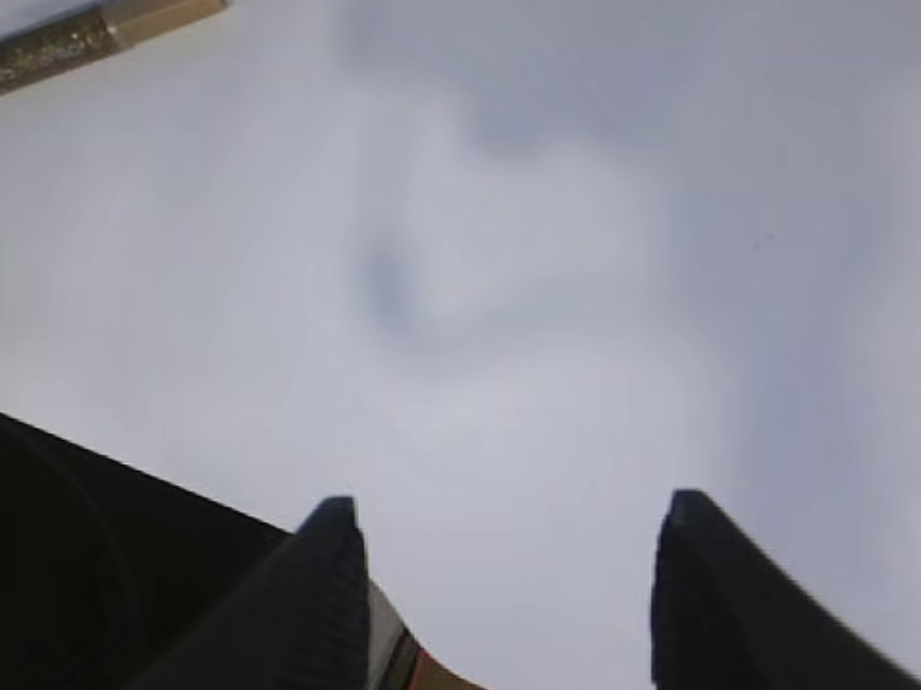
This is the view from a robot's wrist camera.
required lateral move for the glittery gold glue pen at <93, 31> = left
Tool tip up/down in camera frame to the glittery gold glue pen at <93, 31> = up
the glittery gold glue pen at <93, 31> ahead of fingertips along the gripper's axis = 182 mm
